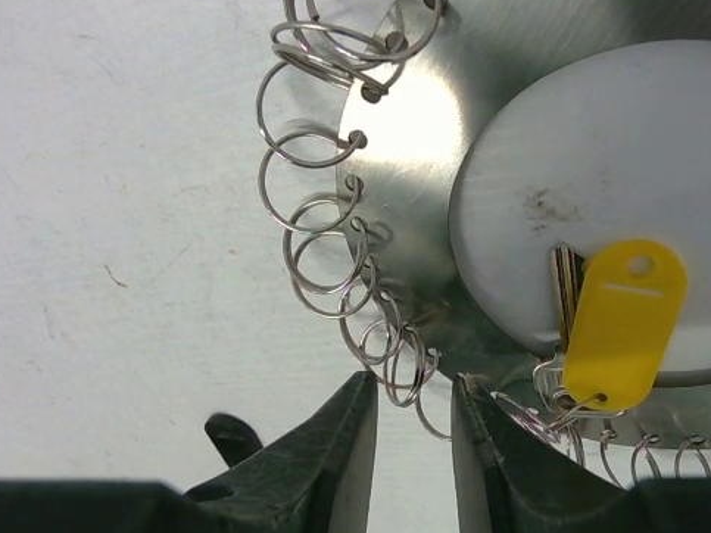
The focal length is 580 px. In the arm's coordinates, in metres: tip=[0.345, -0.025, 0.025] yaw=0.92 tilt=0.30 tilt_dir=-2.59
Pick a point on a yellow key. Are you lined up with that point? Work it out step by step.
Yellow key: at (629, 305)
Going straight down, the gripper lands at: (426, 350)
Offset right in the picture ≈ 0.048 m
Offset up in the picture ≈ 0.025 m
Picture right, in the arm's axes = (cos(yaw), sin(yaw)) = (cos(0.92), sin(0.92)) = (0.606, 0.796)
Picture up, in the arm's axes = (-sin(yaw), cos(yaw)) = (-0.796, 0.606)
Move = offset right · picture right + offset up · picture up = 0.048 · (0.606, 0.796) + 0.025 · (-0.796, 0.606) = (0.009, 0.053) m
New position = tip + move = (0.345, -0.025) + (0.009, 0.053) = (0.354, 0.028) m
Distance to move = √(0.009² + 0.053²) = 0.054 m
Lined up (within 0.02 m)? 0.054 ≥ 0.02, so no
